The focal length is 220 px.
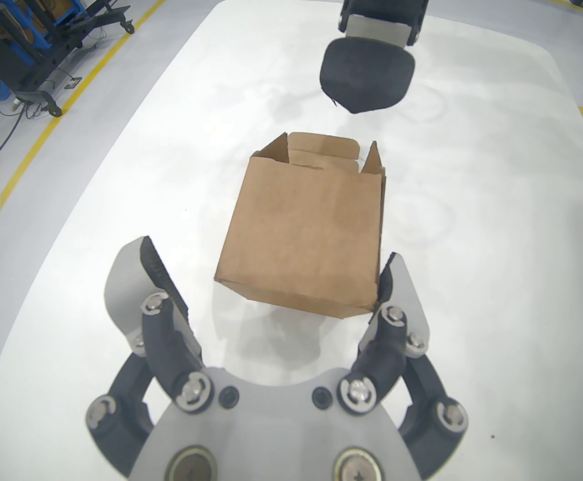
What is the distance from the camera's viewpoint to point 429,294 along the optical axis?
0.177 meters

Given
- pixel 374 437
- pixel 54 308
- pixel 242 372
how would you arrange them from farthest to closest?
1. pixel 54 308
2. pixel 242 372
3. pixel 374 437

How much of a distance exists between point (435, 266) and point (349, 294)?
136 mm

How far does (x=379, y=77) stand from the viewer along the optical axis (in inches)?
3.63

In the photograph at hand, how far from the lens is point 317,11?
34.1cm

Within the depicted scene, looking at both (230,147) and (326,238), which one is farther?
(230,147)

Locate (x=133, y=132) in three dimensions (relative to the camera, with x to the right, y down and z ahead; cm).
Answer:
(-18.3, -14.1, 26.5)

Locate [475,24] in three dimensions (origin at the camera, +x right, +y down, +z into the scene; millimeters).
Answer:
(354, -395, 335)

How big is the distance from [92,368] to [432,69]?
51.1 cm

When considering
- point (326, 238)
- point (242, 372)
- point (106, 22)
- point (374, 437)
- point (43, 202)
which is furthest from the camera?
point (106, 22)

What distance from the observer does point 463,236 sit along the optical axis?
0.193 metres

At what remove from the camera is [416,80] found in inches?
10.58

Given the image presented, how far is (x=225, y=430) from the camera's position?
0.051 meters

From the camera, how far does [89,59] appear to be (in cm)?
153.5

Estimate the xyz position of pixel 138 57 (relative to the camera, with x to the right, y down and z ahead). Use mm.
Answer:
(-1002, -1332, 1448)

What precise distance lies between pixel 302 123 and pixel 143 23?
247.7cm

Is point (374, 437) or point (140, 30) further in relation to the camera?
point (140, 30)

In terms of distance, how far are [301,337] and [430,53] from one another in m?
0.415

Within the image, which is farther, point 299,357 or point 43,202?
point 43,202

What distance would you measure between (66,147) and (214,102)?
152.9 centimetres

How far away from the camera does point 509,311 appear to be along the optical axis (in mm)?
167

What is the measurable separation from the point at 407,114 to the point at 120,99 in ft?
5.637

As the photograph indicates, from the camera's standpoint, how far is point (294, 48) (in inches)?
12.03
